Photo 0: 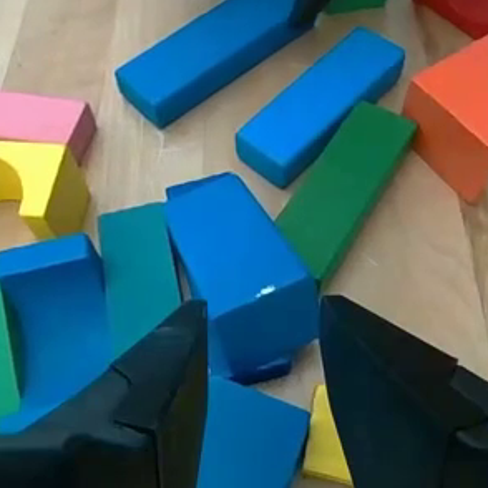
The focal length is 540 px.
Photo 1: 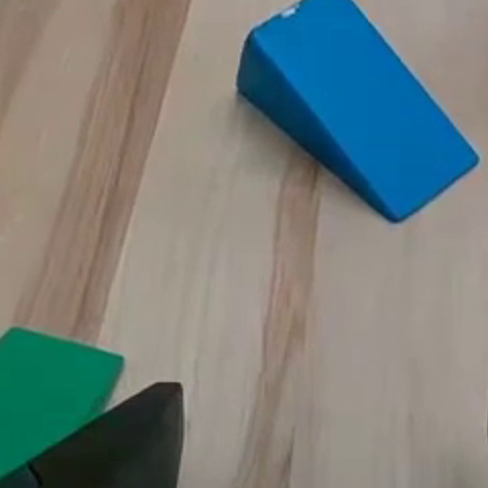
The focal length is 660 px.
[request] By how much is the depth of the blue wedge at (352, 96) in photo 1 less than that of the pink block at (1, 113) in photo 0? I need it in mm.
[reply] 52 millimetres.
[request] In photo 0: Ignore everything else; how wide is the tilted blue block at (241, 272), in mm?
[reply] 31 millimetres.
